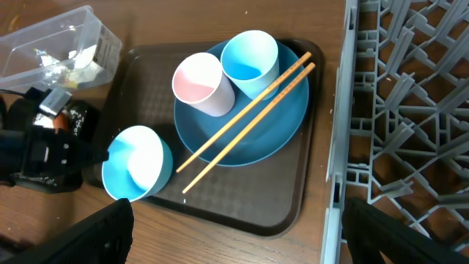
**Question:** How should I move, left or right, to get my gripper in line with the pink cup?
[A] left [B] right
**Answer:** A

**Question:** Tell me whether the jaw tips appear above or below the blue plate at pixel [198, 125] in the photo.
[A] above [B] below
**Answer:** B

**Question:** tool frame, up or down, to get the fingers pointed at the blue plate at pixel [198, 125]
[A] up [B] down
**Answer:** B

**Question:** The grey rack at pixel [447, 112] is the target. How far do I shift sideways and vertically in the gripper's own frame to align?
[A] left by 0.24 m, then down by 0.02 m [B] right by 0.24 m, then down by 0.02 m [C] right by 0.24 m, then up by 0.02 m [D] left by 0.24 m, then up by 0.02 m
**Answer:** B

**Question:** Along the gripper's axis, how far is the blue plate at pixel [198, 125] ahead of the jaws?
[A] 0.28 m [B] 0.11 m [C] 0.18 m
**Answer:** A

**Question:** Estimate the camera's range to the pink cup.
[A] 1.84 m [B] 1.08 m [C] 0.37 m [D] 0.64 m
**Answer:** C

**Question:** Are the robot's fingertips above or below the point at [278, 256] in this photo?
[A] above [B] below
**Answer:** A

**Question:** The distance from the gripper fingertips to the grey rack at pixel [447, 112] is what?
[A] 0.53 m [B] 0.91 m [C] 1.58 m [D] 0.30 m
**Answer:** D

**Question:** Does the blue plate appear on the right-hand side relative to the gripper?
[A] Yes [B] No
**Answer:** B

